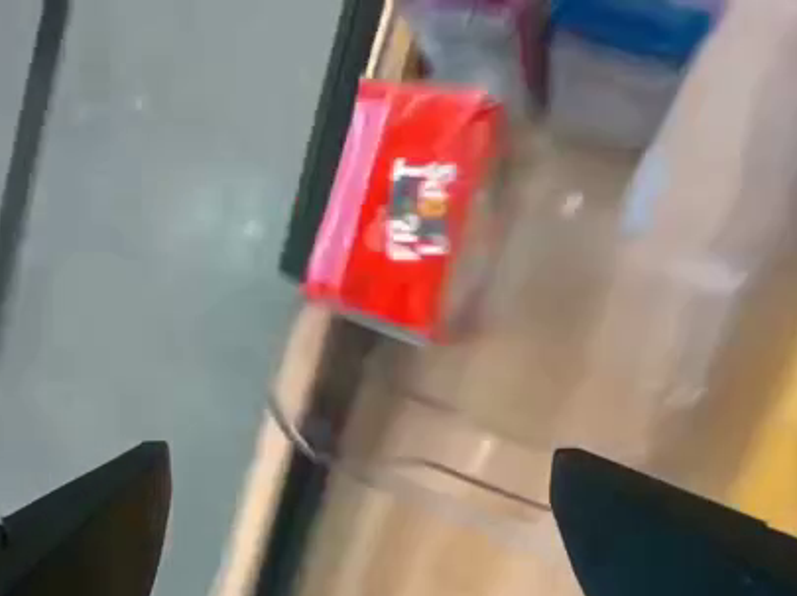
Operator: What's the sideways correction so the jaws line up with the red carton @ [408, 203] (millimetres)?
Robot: 17 mm right
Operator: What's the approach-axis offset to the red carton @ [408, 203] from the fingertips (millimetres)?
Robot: approx. 76 mm
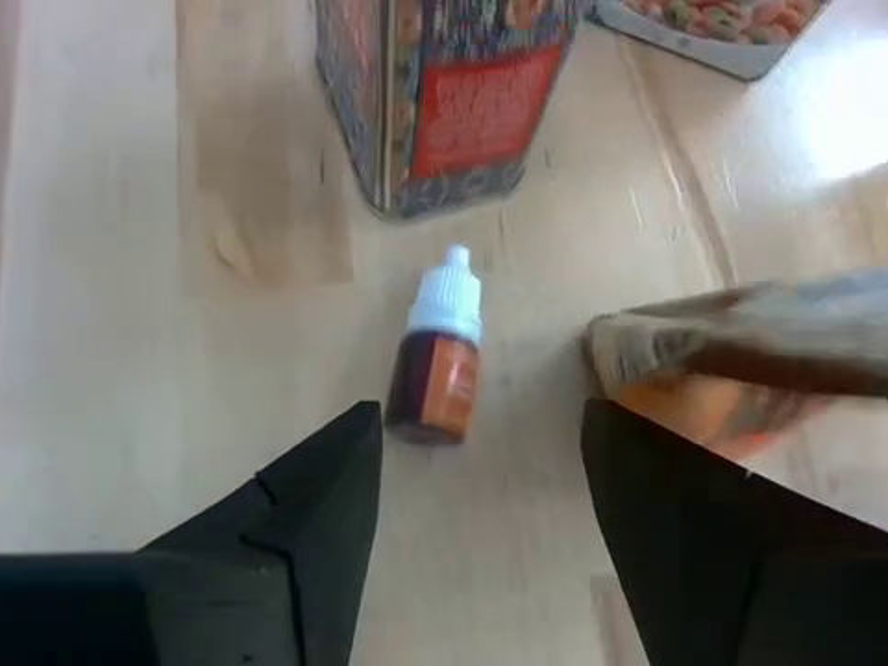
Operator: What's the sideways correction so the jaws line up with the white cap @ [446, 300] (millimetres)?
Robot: 9 mm left
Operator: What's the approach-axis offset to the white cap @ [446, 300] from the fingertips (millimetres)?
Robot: approx. 33 mm
